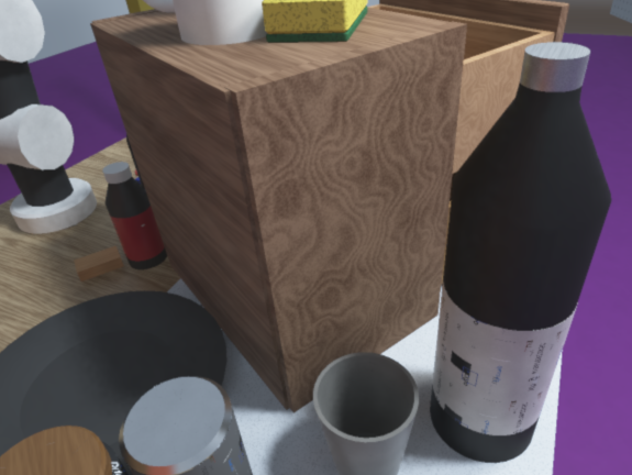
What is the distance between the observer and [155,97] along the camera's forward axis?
0.380 m

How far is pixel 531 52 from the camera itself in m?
0.240

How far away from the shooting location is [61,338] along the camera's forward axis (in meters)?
0.528

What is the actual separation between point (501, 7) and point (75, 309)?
0.571m

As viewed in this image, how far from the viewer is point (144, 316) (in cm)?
54.5

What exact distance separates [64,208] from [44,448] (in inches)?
19.47

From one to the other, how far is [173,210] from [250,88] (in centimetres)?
25.4

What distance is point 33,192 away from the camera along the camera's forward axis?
2.306 ft

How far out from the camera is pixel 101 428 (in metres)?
0.438

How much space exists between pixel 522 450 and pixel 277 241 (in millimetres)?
264

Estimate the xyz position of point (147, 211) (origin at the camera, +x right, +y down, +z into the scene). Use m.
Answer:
(-0.208, -0.032, 0.598)

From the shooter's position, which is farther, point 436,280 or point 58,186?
point 58,186

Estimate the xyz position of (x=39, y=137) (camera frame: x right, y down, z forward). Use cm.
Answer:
(-37.7, -13.5, 65.8)

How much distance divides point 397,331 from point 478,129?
21.3 cm

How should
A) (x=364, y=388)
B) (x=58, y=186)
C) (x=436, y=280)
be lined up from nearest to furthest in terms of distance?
(x=364, y=388) < (x=436, y=280) < (x=58, y=186)

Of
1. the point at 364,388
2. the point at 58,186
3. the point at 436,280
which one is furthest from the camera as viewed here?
the point at 58,186

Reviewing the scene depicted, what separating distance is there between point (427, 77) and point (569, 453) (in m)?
1.156

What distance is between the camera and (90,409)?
455mm

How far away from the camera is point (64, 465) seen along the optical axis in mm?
284

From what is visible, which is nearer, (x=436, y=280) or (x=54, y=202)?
(x=436, y=280)

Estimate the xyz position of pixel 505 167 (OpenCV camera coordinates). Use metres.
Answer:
(0.102, -0.037, 0.256)

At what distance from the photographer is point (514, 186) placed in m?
0.253
